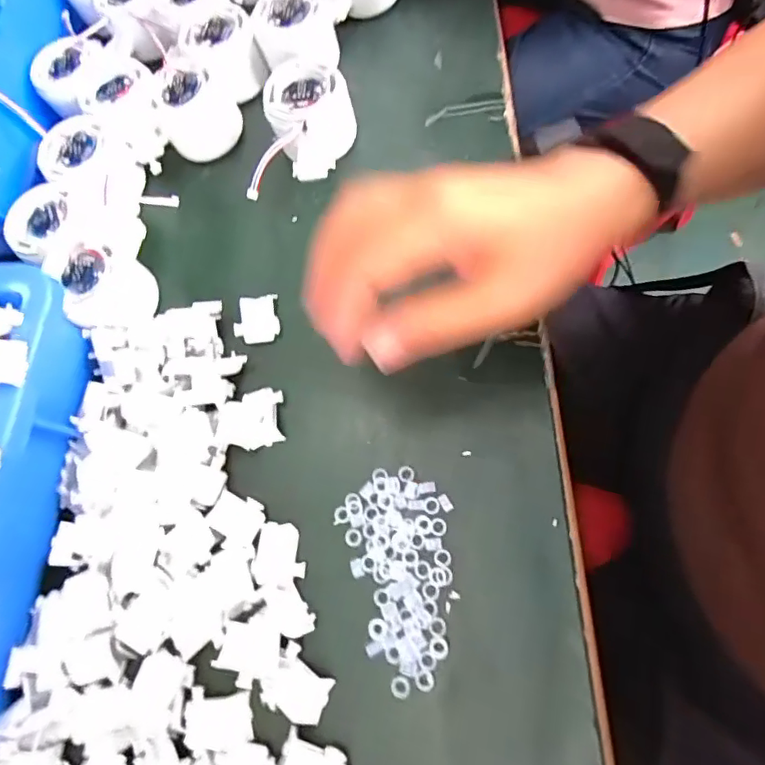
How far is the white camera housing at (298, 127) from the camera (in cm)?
37.6
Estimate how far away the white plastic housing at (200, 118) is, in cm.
40.9
